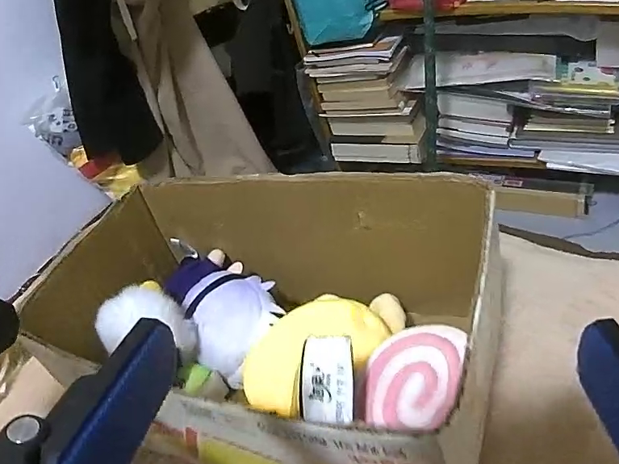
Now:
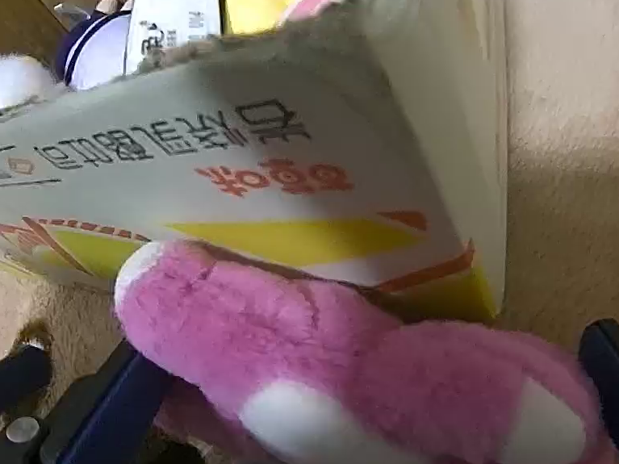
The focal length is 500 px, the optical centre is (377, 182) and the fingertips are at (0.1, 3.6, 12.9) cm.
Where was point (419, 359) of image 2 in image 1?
out of view
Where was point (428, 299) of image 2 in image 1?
out of view
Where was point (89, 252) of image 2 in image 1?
[214, 452]
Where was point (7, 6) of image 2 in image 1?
[133, 228]
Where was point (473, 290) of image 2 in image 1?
out of view
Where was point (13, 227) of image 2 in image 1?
[170, 428]
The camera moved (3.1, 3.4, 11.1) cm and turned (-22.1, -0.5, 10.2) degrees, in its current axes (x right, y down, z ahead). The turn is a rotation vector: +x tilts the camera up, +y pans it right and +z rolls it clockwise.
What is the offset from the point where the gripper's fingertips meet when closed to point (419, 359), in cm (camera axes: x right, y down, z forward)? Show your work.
In image 1: out of view, so can't triangulate
Depth ~ 8.5 cm
Right of the camera = (x - centre x) * depth / focal length = (419 - 377) * 8.5 / 500 = 0.7 cm
Down from the camera = (y - centre y) * depth / focal length = (359 - 182) * 8.5 / 500 = 3.0 cm
Offset = (right, down, depth) - fingertips = (0.7, 3.0, 8.5) - (0.1, 3.6, 12.9) = (0.6, -0.6, -4.4) cm
Would closing now pinch that exact spot? maybe
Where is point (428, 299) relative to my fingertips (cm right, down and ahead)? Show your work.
In image 1: out of view, so can't triangulate
Depth ~ 11.9 cm
Right of the camera = (x - centre x) * depth / focal length = (428 - 377) * 11.9 / 500 = 1.2 cm
Down from the camera = (y - centre y) * depth / focal length = (299 - 182) * 11.9 / 500 = 2.8 cm
Offset = (right, down, depth) - fingertips = (1.2, 2.8, 11.9) - (0.1, 3.6, 12.9) = (1.1, -0.8, -1.0) cm
Would closing now pinch that exact spot? maybe
